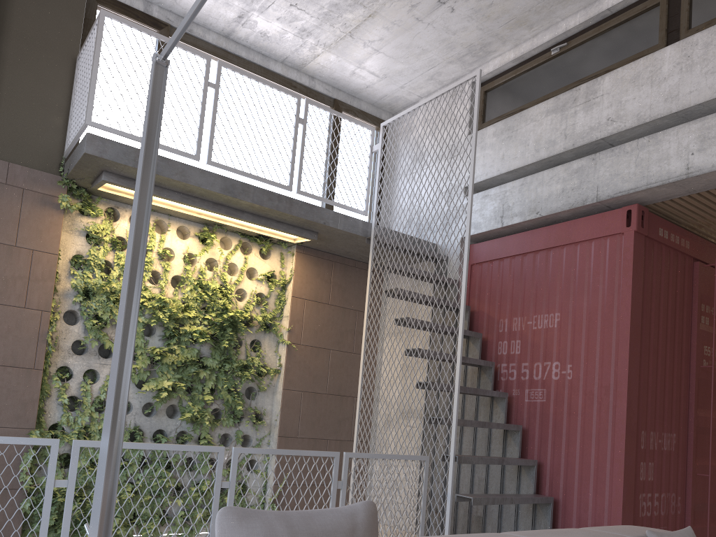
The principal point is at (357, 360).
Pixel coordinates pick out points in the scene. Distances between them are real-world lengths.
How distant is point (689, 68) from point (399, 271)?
2.92 m

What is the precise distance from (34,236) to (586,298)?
476 cm

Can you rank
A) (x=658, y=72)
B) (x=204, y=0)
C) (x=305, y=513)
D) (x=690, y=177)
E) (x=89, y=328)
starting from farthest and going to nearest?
1. (x=89, y=328)
2. (x=658, y=72)
3. (x=690, y=177)
4. (x=204, y=0)
5. (x=305, y=513)

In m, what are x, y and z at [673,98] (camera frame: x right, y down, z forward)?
(2.45, -2.04, 4.76)

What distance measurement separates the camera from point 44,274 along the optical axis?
207 inches

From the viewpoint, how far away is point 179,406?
6034 millimetres

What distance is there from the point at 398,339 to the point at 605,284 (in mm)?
2572

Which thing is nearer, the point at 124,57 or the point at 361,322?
the point at 124,57

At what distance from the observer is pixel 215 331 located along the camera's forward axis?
6.13m

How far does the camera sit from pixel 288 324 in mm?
6598

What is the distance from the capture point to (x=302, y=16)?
6.01 m

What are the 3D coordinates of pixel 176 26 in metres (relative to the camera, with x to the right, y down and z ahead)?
(-1.82, -3.34, 6.14)

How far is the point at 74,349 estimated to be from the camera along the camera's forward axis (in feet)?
18.6

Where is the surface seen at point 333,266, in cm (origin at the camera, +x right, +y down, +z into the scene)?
(-27, -107, 695)

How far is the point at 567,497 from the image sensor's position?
5.21 meters

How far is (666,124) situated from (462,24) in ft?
7.33

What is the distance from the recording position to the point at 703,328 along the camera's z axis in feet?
18.4

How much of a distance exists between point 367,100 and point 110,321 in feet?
13.5

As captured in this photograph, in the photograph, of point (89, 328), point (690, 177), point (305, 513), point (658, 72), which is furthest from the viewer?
point (89, 328)

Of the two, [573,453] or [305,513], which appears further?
[573,453]

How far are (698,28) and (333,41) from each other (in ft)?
11.1

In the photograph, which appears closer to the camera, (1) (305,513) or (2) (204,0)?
(1) (305,513)

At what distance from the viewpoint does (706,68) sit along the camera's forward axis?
4.57m
